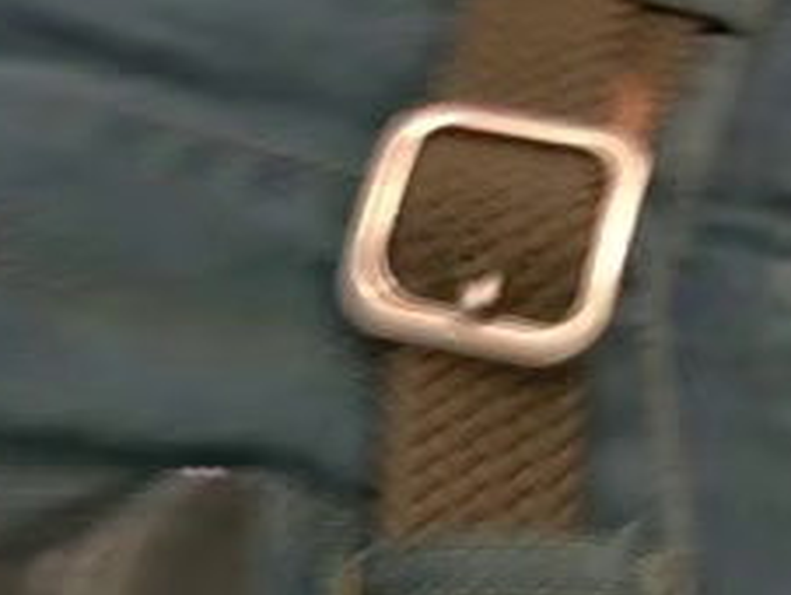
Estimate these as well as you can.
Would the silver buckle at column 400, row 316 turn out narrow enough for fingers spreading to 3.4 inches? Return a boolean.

true

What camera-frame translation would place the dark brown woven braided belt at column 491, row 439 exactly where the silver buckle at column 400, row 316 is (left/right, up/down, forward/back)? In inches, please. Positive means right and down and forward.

(-0.5, -0.7, +0.1)

